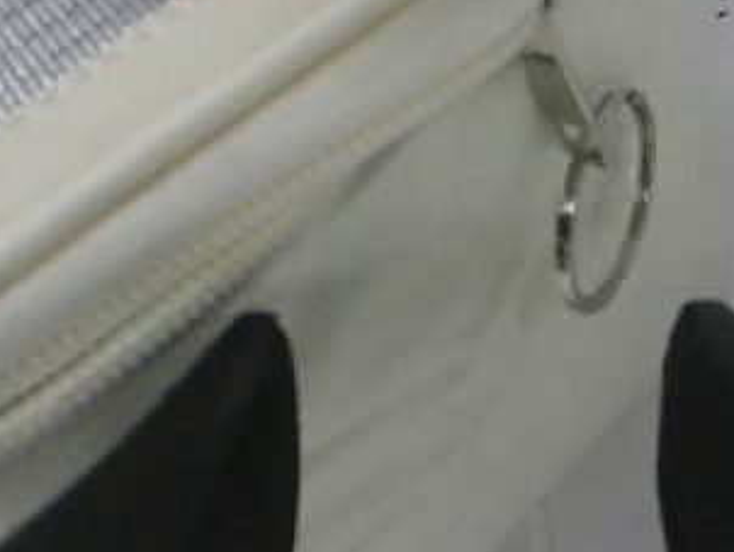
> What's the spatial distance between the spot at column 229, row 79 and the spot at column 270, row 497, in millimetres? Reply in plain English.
Best guess: 38 millimeters.
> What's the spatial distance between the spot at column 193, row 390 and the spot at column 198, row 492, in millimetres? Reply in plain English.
Best guess: 15 millimeters.
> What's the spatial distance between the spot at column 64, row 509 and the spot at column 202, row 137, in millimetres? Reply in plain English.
Best guess: 35 millimeters.
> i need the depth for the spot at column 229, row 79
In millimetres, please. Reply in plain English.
Approximately 108 millimeters.
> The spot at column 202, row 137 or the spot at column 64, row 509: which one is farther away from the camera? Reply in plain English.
It's the spot at column 202, row 137.
